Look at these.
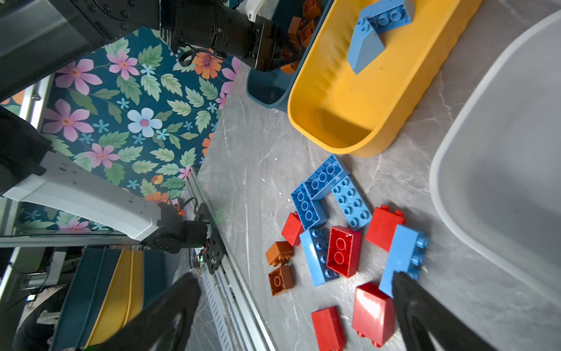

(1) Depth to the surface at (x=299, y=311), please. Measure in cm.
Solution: 29.0
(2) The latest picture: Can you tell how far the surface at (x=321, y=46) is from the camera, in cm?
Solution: 28.4
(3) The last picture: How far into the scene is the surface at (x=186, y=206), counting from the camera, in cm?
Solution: 72.8
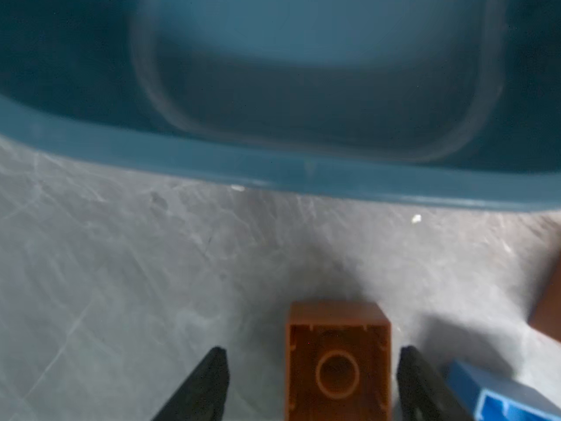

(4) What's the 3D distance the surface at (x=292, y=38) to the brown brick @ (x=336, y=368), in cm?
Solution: 11.2
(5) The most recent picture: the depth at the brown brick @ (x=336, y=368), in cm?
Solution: 9.6
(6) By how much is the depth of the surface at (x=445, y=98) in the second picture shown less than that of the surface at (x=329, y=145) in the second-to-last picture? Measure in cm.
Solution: 13.7
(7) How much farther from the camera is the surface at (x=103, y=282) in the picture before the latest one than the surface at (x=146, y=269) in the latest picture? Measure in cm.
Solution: 49.3
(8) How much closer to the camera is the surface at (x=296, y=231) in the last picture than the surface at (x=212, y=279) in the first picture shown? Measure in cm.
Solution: 36.9
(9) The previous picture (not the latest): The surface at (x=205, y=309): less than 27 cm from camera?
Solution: No.
